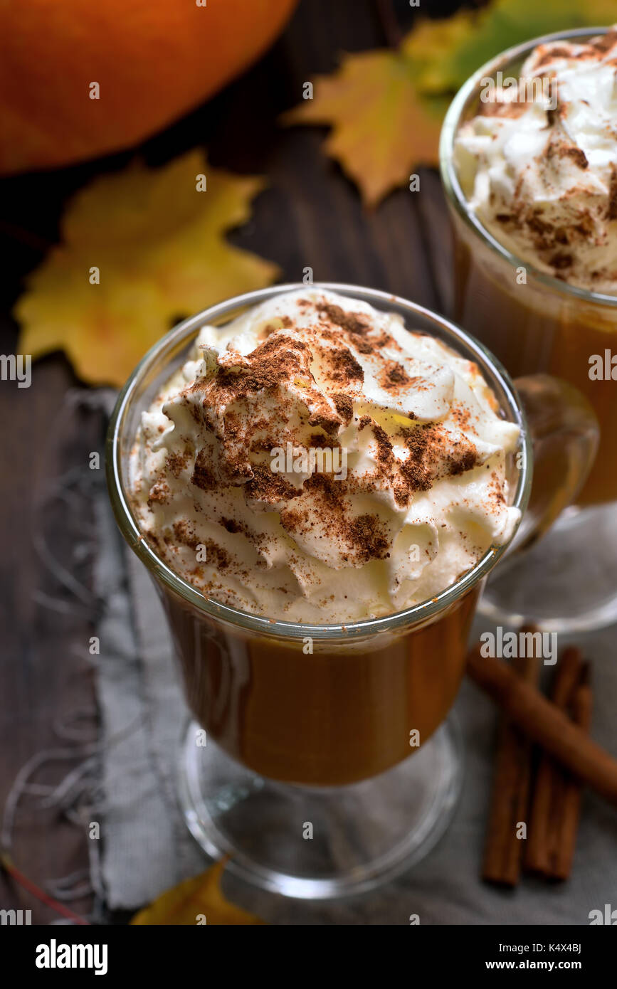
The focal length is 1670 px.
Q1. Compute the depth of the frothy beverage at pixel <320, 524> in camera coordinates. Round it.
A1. Its depth is about 31 cm.

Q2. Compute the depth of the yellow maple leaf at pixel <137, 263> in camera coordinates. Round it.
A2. Its depth is about 48 cm.

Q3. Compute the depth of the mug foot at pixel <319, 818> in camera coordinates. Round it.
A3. Its depth is about 43 cm.

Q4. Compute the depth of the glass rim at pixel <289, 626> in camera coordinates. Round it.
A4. Its depth is about 31 cm.

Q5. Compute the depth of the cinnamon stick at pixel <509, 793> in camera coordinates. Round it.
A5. Its depth is about 41 cm.

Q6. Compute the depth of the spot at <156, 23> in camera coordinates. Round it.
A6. Its depth is about 46 cm.

